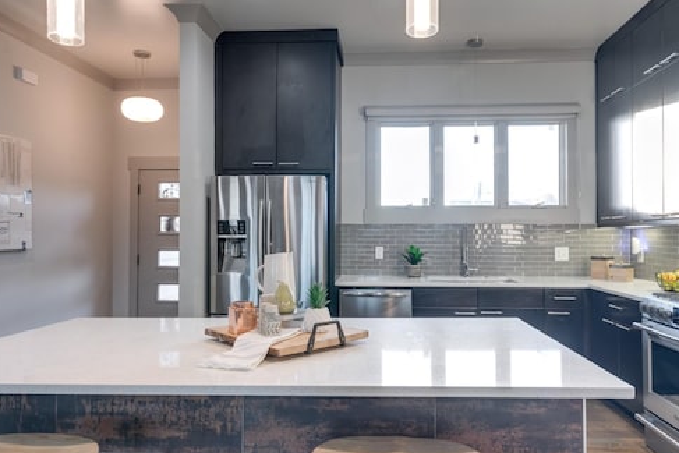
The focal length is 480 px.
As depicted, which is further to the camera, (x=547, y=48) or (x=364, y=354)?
(x=547, y=48)

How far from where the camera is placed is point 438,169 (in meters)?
4.23

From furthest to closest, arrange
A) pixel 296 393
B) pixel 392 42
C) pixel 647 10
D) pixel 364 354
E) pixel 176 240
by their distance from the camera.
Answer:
pixel 176 240 > pixel 392 42 > pixel 647 10 > pixel 364 354 > pixel 296 393

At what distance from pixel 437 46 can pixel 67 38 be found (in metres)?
3.07

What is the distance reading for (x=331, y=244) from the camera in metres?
3.66

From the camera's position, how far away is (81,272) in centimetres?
475

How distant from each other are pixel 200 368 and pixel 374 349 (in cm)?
57

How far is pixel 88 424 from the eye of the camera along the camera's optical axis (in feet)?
4.89

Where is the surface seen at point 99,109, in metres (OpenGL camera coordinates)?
(-2.41, 1.18, -5.04)

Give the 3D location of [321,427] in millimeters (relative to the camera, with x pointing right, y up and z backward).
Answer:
(-51, -590, -1416)

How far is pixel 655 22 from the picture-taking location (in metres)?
3.12

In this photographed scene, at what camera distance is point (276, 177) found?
3.57 meters

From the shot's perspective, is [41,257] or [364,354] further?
[41,257]

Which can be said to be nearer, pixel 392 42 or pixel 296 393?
pixel 296 393

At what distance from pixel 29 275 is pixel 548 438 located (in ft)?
13.6

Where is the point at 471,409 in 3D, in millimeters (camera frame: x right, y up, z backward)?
(384, -528, -1367)

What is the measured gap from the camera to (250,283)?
3.53m

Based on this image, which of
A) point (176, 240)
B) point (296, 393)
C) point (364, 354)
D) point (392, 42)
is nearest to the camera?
point (296, 393)

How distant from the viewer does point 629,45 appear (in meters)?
3.47

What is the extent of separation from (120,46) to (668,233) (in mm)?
4733

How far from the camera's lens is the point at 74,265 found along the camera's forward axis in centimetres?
465

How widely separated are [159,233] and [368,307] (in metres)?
2.75

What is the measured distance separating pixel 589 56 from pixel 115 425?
4.31 metres
